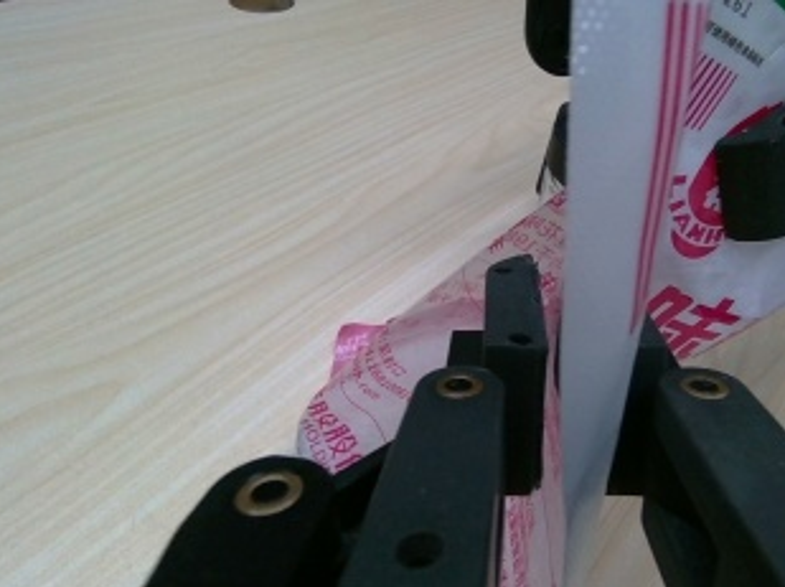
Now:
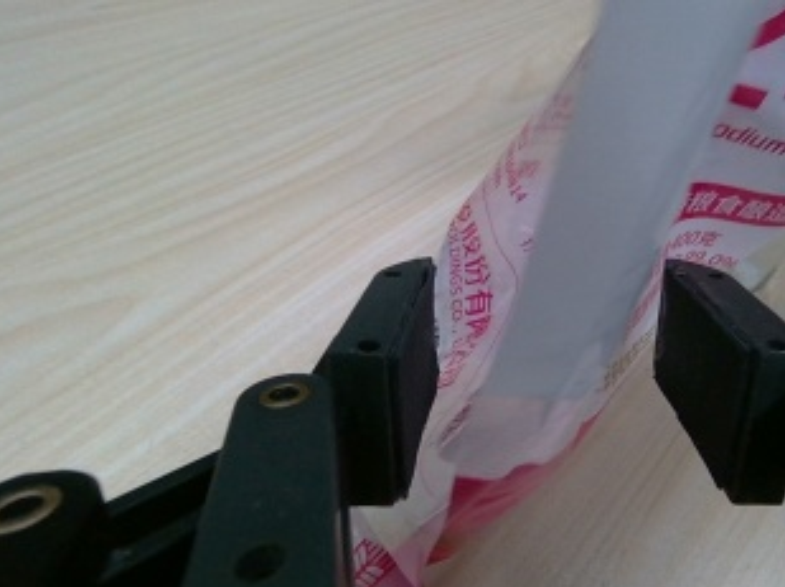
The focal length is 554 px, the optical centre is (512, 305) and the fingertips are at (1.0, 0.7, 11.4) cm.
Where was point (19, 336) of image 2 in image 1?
[16, 425]
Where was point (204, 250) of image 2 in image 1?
[187, 333]
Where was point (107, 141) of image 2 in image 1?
[102, 232]
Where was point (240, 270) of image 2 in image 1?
[219, 351]
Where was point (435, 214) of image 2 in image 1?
[403, 286]
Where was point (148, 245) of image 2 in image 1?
[136, 331]
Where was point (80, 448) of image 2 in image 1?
[67, 529]
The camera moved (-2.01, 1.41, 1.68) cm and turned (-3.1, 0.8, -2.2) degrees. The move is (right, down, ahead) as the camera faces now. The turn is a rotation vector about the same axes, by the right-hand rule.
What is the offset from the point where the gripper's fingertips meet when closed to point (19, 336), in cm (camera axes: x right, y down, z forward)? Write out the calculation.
In image 1: (16, 425)
Lens distortion: small
With the camera's turn undone = (16, 425) rotated by (3.1, -0.8, 2.2) degrees = (3, 376)
Shift in y = 376 − 336 = 40 px
Pixels from centre = 376 − 305 = 71 px
Depth = (focal length × move down − pixels from centre × move ahead) / shift = (554 × 1.41 − 71 × 1.68) / 40 = (781.14 − 119.28) / 40 = 661.86 / 40 = 16.5 cm
Right of the camera ≈ -14.9 cm
Down from the camera ≈ 0.9 cm
Offset = (right, down, depth) − fingertips = (-14.9, 0.9, 16.5) − (1.0, 0.7, 11.4) = (-15.9, 0.2, 5.1) cm
Between the fingers? no
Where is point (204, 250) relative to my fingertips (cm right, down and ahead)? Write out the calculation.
In image 1: (187, 333)
Lens distortion: small
With the camera's turn undone = (187, 333) rotated by (3.1, -0.8, 2.2) degrees = (176, 290)
Shift in y = 290 − 250 = 40 px
Pixels from centre = 290 − 305 = -15 px
Depth = (focal length × move down − pixels from centre × move ahead) / shift = (554 × 1.41 − (-15) × 1.68) / 40 = (781.14 − (-25.2)) / 40 = 806.34 / 40 = 20.2 cm
Right of the camera = (x − centre x) × depth / focal length = (204 − 512) × 20.2 / 554 = -11.2 cm
Down from the camera = (y − centre y) × depth / focal length = (250 − 305) × 20.2 / 554 = -2.0 cm
Offset = (right, down, depth) − fingertips = (-11.2, -2.0, 20.2) − (1.0, 0.7, 11.4) = (-12.2, -2.7, 8.8) cm
Between the fingers? no
